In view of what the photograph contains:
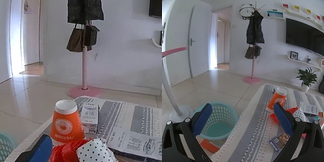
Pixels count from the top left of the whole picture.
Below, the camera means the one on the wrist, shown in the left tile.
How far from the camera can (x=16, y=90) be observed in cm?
189.3

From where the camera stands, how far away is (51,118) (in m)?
0.522

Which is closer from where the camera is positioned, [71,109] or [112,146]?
[112,146]

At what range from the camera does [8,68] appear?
7.862 ft

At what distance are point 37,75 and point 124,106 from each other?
7.136 feet

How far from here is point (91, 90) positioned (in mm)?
1765

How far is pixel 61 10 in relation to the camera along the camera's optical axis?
1.813m

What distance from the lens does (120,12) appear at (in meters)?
1.558

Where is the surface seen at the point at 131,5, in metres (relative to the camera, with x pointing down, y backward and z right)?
(-0.868, -1.483, 0.514)

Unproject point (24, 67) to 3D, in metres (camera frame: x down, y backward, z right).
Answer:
(-0.315, -3.166, -1.246)

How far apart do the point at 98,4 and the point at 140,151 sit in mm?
1369

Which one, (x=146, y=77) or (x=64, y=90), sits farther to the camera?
(x=64, y=90)

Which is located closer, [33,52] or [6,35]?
[6,35]

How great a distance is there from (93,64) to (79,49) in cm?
36.4

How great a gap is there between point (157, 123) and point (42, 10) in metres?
3.641

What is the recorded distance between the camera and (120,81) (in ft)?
5.829

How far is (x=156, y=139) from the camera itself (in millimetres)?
280
